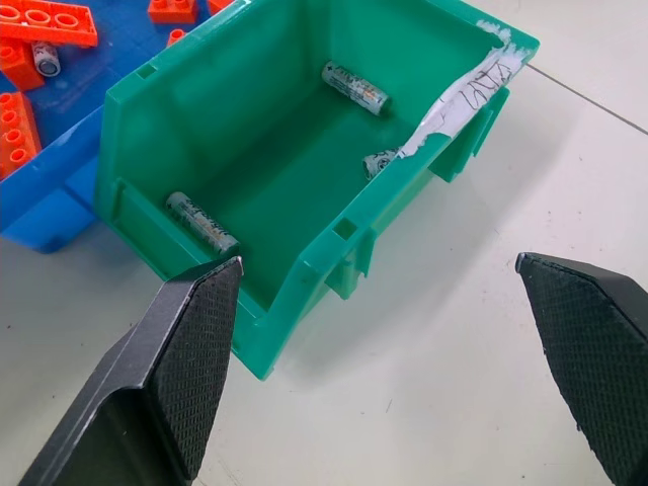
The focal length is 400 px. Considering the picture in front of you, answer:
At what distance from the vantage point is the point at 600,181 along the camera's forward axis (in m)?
0.242

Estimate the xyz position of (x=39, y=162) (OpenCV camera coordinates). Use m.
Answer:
(-0.124, -0.036, 0.176)

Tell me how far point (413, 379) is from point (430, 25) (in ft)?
0.586

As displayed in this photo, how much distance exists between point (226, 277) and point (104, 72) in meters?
0.245

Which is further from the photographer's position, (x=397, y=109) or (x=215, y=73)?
(x=397, y=109)

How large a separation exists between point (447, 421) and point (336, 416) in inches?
2.04

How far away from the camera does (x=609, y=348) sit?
2.71 inches

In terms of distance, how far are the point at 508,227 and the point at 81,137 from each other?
0.745ft

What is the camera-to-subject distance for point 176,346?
6.4 centimetres

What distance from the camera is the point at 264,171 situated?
0.805ft

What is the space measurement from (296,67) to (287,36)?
0.024 meters

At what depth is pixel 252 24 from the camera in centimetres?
20.4

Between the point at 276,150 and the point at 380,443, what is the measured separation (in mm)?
175

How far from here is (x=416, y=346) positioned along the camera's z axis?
0.201 meters

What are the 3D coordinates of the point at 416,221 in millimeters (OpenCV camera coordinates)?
(56, -12, 230)

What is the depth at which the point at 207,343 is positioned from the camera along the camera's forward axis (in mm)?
75

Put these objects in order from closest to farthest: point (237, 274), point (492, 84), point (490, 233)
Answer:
point (237, 274) → point (492, 84) → point (490, 233)

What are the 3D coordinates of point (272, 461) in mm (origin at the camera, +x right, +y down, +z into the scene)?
(-21, 98, 178)

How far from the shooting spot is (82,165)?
189mm

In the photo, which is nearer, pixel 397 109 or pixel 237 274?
pixel 237 274

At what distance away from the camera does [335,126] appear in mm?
263

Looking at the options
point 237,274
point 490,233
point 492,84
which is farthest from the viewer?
point 490,233
